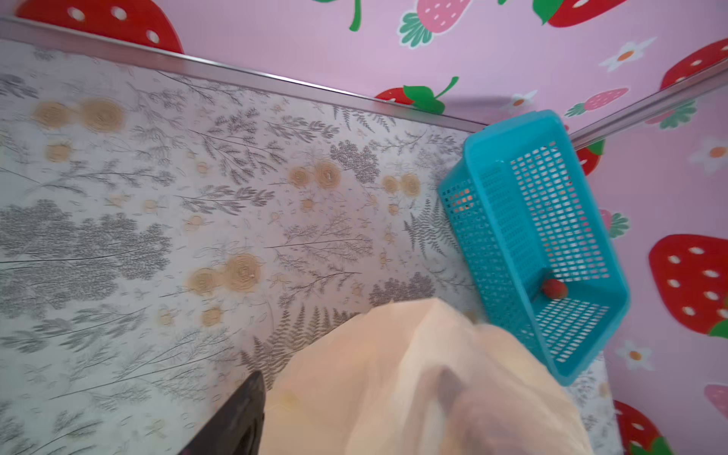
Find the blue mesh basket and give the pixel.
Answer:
(491, 236)

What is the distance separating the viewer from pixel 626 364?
1.882ft

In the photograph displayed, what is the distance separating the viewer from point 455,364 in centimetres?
9.2

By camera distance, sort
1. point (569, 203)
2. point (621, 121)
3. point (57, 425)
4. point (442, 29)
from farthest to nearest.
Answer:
point (621, 121), point (569, 203), point (442, 29), point (57, 425)

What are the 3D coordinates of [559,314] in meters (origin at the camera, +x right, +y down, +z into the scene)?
(0.375, 0.129, 0.462)

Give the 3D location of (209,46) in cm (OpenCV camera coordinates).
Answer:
(-18.8, -23.6, 33.4)

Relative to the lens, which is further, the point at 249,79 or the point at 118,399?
the point at 249,79

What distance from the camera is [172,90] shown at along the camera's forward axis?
31.5 cm

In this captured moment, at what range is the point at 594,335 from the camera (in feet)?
1.312

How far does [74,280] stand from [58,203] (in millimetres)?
76

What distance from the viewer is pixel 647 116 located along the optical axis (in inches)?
20.88

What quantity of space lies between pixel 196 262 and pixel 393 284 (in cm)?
26.4

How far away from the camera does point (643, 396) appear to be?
1.803 feet

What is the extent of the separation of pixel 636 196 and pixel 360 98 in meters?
0.637

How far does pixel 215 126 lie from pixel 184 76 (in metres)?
0.071

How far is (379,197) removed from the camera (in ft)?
1.327

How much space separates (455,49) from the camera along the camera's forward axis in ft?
1.227

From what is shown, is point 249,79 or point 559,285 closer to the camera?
point 249,79
